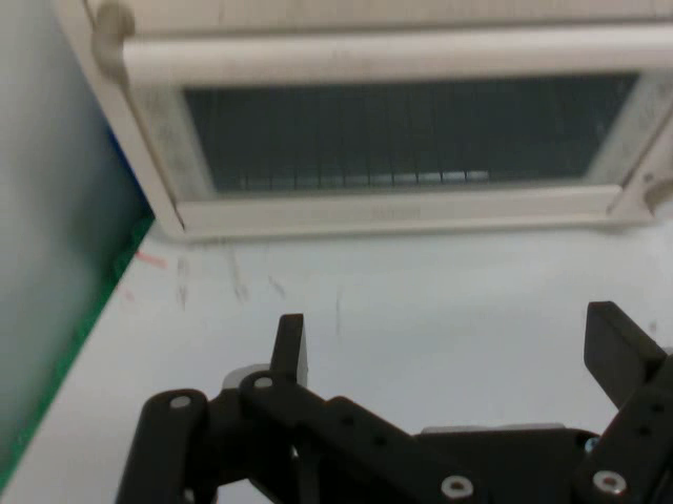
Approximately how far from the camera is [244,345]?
1.905ft

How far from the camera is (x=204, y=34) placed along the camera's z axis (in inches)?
17.67

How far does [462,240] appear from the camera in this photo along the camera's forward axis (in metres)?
0.64

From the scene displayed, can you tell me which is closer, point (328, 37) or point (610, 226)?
point (328, 37)

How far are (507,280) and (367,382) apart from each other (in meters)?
0.17

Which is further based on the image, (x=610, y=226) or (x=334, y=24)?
(x=610, y=226)

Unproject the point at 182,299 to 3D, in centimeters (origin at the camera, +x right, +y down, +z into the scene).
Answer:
(-14.8, 4.7, 61.1)

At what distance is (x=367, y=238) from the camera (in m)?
0.65

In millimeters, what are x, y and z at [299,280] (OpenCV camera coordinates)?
(-37, 29, 619)

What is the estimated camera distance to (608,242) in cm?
63.4

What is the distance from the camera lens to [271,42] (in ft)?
1.47

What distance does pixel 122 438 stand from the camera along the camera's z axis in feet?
1.75

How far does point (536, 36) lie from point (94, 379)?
1.501 feet

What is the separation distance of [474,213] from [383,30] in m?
0.24

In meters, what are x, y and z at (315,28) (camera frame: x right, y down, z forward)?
(-0.015, -0.156, 0.447)

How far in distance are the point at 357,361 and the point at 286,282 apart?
0.11m

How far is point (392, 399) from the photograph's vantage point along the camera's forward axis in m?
0.54

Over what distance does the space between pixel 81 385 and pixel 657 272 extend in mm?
541

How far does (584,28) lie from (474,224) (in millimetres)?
231

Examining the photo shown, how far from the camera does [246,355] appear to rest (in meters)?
0.57
